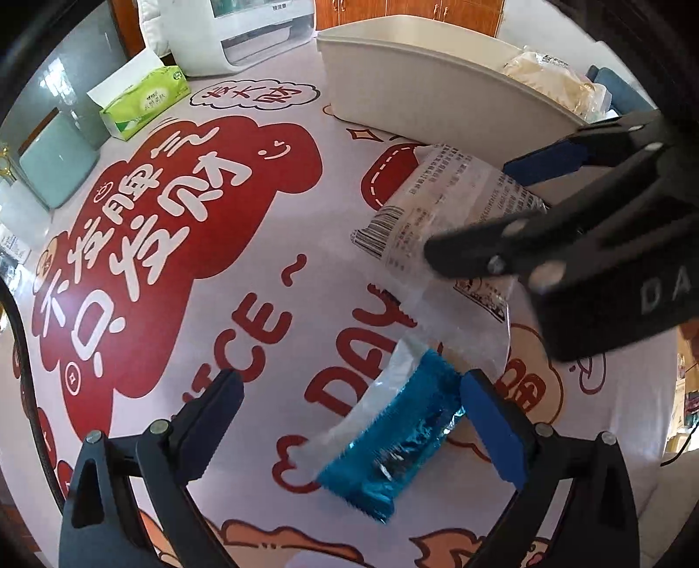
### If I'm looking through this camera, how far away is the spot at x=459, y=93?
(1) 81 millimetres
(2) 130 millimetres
(2) 130 millimetres

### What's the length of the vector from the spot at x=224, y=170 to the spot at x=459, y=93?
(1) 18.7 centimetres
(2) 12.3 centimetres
(1) 18.7 centimetres

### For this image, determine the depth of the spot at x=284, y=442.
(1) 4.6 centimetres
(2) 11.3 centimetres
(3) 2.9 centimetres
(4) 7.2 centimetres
(2) 11.3 centimetres

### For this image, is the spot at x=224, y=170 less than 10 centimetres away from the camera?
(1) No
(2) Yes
(1) No

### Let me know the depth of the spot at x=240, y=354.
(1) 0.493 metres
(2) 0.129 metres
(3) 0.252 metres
(2) 0.129 metres

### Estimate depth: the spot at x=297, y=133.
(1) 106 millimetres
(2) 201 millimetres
(2) 201 millimetres

